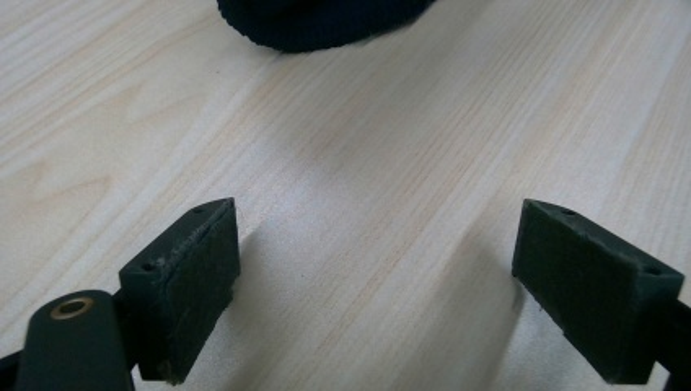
Operator: Estimate the camera's range to point (385, 210).
Robot: 110 millimetres
Operator: depth from camera for point (409, 375)
Robot: 92 millimetres
Operator: Given 80 millimetres, is point (316, 168) nearer the camera than that? Write 1 for yes and 0 for no.
Robot: 0
Operator: Compute the depth of point (202, 362) in camera coordinates.
Robot: 92 millimetres
Operator: Tell me how far into the scene point (621, 36) sits, measured from the camera.
Robot: 142 millimetres
